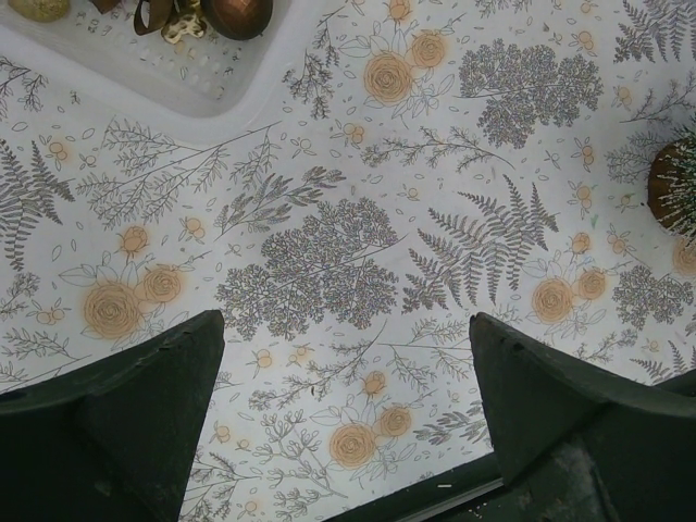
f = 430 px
Operator: Relative to the brown ball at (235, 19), is the gripper on the right or the left in this photo?
Robot: right
Operator: Gripper to the right of the white basket at (201, 89)?
Robot: yes
Operator: Would a 17 cm advance of the gripper leave its fingertips short of the spot where they're even with the white basket at (201, 89)?
Robot: yes
